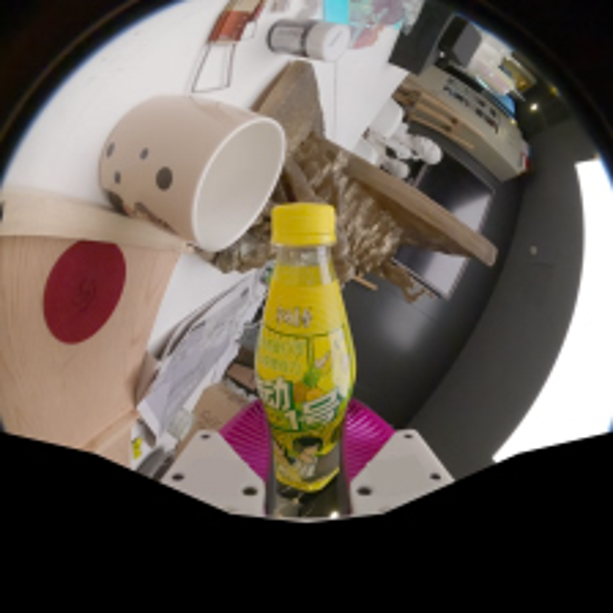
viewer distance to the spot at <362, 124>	2.2 ft
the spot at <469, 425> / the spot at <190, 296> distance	8.7 ft
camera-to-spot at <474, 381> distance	6.6 ft
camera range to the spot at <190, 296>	1.1 ft
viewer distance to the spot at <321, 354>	0.3 ft
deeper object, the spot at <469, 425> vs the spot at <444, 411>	The spot at <444, 411>
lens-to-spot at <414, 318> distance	7.6 ft
